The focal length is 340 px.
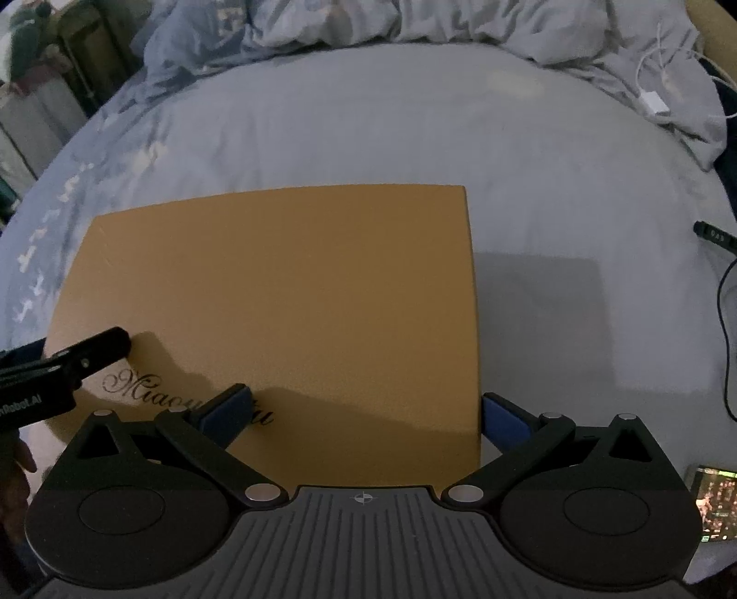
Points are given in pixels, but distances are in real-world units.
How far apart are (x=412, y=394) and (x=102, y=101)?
1.63 m

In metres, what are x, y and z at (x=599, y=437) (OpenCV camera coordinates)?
(0.059, 0.033, 0.068)

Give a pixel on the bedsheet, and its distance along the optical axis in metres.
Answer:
(369,125), 0.411 metres

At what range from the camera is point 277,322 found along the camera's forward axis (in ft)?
0.47

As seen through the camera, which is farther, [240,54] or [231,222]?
[240,54]

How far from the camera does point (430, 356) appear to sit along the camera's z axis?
133 mm

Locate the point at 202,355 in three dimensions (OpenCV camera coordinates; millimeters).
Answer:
(-73, 21, 142)

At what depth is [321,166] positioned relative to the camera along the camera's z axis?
0.38 meters

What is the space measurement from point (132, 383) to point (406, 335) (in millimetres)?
134

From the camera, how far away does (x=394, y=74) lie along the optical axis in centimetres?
48.1

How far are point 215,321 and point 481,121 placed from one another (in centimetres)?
42.4

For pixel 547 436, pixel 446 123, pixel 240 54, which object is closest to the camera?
pixel 547 436

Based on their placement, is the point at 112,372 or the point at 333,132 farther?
the point at 333,132

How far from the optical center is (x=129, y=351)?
0.482 ft

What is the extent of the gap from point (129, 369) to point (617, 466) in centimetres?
19.4

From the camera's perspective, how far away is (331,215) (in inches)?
6.47

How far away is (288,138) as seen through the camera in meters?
0.41

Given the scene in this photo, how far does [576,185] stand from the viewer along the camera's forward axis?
333 millimetres
